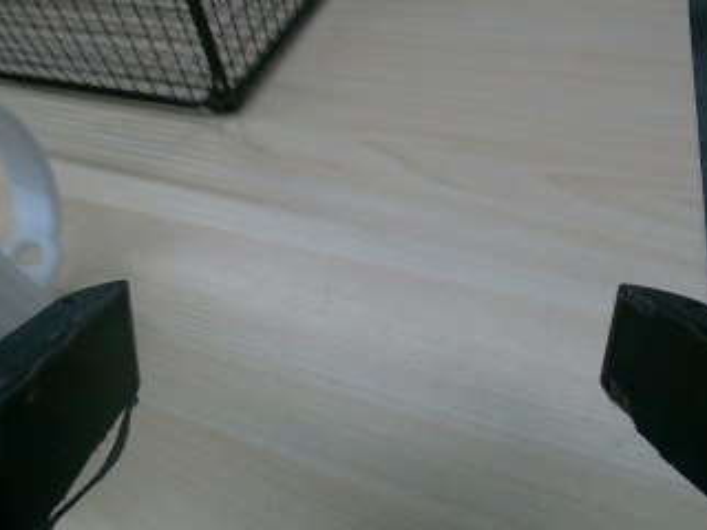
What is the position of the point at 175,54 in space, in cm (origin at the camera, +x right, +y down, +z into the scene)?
(-11.7, -13.8, 30.6)

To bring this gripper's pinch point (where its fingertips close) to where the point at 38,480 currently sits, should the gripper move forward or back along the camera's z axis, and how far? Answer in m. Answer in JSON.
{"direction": "back", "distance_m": 0.055}

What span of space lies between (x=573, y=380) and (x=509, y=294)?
0.038m

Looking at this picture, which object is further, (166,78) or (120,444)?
(166,78)

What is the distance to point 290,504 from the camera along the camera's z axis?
0.152 metres

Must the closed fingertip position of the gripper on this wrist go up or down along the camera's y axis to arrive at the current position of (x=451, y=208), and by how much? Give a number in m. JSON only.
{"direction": "up", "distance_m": 0.034}

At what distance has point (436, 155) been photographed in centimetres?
23.6

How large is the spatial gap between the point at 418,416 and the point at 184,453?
8.2 centimetres

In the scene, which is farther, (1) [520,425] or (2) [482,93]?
(2) [482,93]

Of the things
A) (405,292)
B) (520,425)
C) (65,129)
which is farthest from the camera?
(65,129)

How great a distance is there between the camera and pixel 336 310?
192mm

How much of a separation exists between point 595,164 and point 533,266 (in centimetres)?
6.6

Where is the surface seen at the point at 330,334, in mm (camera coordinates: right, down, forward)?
(-9, 27, 186)

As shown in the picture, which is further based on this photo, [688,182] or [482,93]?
[482,93]

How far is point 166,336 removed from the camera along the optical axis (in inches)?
7.51

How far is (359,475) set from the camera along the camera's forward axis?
156mm

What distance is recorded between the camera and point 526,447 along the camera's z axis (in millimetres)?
158

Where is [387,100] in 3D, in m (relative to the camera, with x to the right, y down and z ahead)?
(0.018, -0.090, 0.264)

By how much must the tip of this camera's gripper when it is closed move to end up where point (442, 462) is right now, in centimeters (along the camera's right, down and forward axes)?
(2.7, 5.5, 4.4)

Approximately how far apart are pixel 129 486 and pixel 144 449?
0.042 ft

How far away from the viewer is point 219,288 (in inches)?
7.97

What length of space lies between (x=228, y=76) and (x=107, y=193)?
0.339 ft

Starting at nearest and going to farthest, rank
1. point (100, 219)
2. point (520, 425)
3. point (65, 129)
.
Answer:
point (520, 425), point (100, 219), point (65, 129)

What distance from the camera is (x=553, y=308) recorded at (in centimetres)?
18.5

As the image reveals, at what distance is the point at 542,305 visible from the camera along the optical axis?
186 millimetres

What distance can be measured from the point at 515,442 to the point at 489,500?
0.067 feet

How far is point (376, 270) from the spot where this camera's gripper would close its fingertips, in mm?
89
